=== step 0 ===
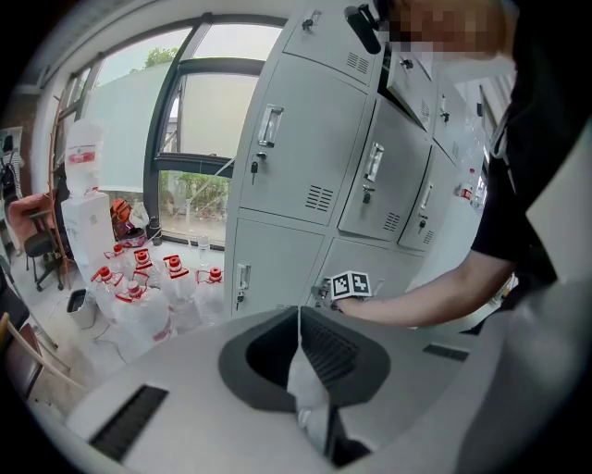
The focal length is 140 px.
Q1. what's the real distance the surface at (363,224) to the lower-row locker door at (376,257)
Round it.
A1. 17 cm

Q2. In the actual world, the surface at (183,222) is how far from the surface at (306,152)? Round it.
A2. 137 cm

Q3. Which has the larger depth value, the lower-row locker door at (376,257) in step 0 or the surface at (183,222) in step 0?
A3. the surface at (183,222) in step 0

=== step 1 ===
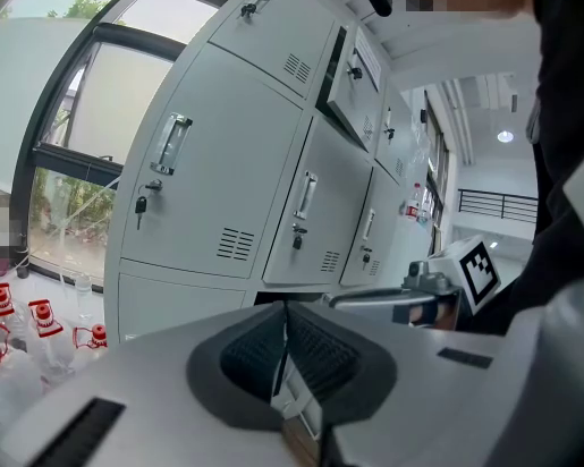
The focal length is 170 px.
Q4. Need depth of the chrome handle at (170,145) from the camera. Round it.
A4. 23 cm

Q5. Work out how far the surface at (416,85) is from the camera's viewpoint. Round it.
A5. 107 cm

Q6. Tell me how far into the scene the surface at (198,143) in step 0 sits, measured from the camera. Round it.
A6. 94 cm

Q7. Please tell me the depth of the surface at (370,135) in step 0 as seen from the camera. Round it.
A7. 32 cm

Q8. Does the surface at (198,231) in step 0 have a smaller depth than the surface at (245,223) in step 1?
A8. no

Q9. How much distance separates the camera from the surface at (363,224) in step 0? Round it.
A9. 42 cm

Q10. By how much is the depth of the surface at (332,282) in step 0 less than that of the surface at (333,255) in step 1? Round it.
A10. 14 cm

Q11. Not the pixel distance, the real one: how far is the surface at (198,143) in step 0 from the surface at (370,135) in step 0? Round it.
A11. 135 cm

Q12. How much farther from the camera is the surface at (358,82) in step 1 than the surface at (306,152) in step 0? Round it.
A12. 7 cm

